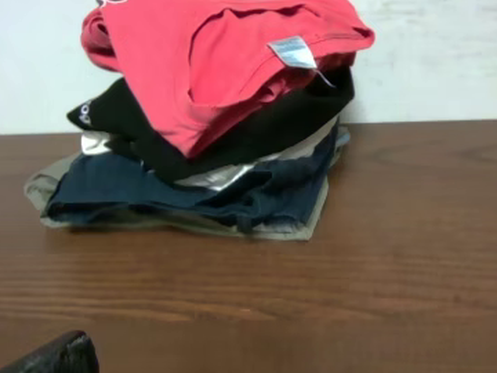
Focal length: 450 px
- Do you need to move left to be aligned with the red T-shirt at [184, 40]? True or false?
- true
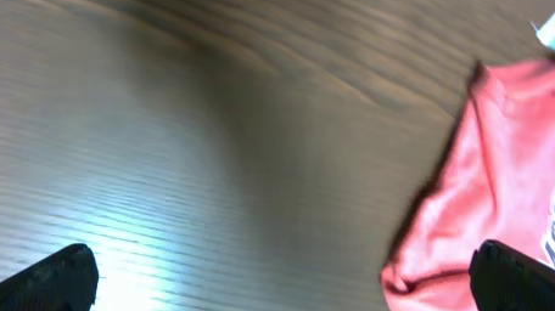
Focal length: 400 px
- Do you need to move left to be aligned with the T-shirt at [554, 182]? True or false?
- false
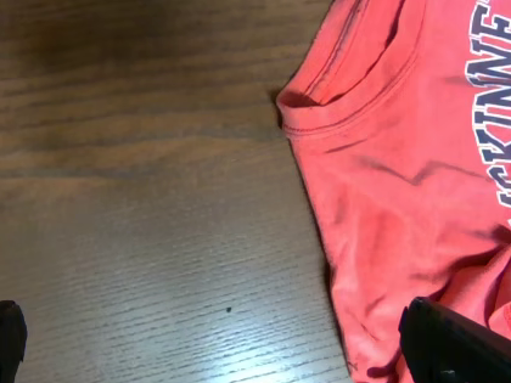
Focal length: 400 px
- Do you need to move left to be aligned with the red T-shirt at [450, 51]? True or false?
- false
